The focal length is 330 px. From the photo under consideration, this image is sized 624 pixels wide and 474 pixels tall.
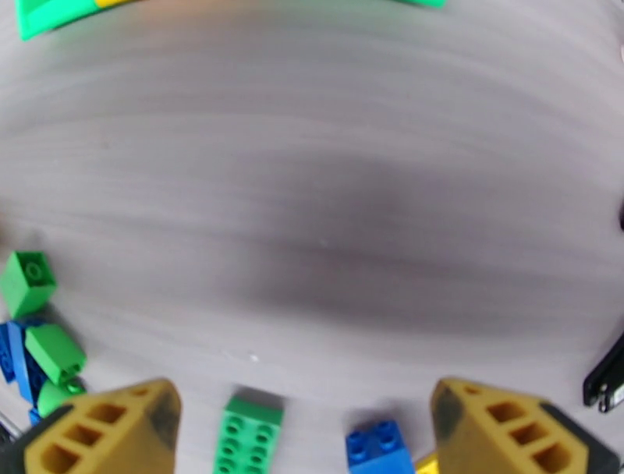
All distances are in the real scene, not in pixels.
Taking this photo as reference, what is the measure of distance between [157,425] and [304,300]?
10.4 centimetres

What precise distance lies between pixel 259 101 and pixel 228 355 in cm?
14.1

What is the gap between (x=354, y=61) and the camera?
0.551 feet

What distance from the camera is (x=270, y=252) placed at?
0.548 feet

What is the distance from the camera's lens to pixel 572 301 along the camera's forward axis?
15.8cm

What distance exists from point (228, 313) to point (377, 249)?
0.280 ft

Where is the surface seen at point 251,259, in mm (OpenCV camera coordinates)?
(-30, 10, 167)

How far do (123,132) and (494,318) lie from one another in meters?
0.251

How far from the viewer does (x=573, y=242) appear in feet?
0.521

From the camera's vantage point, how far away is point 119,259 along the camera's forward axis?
0.561 ft

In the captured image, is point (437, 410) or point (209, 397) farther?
point (209, 397)

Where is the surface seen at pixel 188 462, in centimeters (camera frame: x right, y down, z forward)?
(-8.1, 14.9, 16.6)

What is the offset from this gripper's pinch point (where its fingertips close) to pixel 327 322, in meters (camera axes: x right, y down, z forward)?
(0.007, -0.006, 0.075)

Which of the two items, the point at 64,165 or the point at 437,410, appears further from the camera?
the point at 64,165

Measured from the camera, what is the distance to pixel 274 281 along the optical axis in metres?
0.167

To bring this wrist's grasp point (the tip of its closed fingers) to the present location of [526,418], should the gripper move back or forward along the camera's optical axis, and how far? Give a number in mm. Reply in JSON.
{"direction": "back", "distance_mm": 32}

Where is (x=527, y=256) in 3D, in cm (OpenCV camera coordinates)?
(12.9, 1.0, 16.0)

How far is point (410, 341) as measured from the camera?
0.533 feet

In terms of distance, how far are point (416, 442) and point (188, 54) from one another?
28.1cm

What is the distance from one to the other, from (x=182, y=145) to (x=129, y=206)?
49 mm

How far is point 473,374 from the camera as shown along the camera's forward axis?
160mm

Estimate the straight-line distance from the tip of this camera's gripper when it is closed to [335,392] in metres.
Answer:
0.082

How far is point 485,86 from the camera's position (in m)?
0.164

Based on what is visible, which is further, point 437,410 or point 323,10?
point 323,10

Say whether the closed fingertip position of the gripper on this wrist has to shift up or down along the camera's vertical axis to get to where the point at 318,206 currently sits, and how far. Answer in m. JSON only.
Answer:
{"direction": "up", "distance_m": 0.066}
